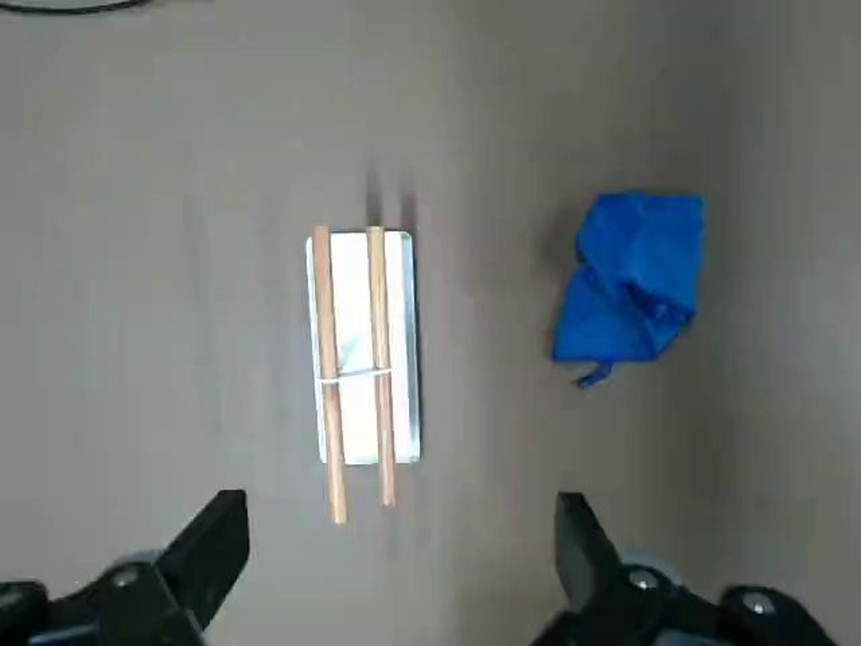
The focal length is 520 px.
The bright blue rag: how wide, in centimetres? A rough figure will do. about 13 centimetres
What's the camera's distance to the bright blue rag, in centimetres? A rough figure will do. about 53 centimetres
